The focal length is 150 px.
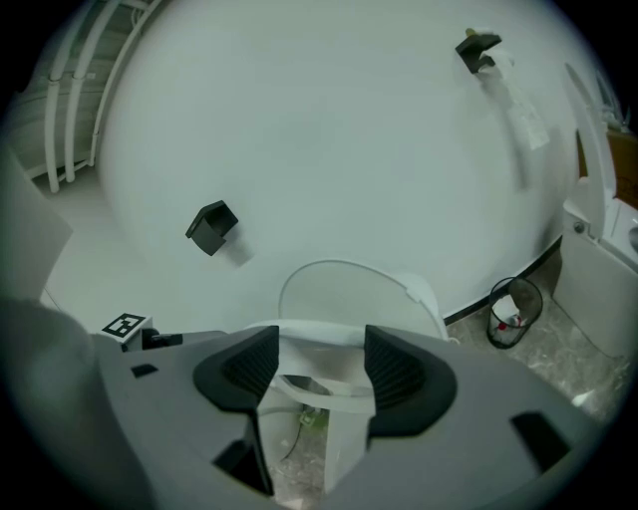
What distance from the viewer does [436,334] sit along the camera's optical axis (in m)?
0.214

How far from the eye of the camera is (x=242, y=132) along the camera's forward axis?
13.99 inches

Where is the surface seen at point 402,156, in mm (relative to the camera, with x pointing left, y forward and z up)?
(-226, 337, 258)

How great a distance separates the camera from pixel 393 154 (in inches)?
13.36

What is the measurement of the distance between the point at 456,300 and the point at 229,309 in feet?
3.902

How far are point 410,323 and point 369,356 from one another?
0.198 meters

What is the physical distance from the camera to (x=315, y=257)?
0.531 m

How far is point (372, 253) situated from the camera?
1.614ft

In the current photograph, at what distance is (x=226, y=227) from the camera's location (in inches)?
20.19

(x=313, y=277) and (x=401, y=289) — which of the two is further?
(x=313, y=277)

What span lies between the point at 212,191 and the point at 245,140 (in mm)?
221

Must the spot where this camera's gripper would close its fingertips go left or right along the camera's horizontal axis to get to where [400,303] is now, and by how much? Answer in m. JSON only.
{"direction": "right", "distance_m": 0.139}

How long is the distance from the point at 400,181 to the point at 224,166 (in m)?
0.549

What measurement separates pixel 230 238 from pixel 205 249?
0.345ft

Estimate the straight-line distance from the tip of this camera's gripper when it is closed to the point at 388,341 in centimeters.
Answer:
5.8

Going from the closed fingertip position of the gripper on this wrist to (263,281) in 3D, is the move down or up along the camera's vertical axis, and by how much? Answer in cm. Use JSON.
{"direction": "down", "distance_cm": 7.6}

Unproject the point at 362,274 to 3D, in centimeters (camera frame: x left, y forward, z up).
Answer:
(-6.7, 22.6, -3.5)

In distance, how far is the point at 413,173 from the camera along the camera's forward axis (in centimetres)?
35.2

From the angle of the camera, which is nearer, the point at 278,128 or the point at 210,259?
the point at 278,128

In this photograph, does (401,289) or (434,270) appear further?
(434,270)

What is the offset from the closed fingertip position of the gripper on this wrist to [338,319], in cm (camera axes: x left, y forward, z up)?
(-4.3, 15.9, -7.3)

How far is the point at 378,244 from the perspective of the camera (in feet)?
1.552

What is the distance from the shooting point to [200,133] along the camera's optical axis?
35.5cm

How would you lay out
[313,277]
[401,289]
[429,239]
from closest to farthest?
[401,289], [313,277], [429,239]

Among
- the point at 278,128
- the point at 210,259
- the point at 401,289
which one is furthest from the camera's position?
the point at 210,259

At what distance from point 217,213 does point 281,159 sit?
0.960 ft

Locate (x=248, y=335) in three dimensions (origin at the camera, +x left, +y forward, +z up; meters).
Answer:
(0.040, 0.075, -0.048)
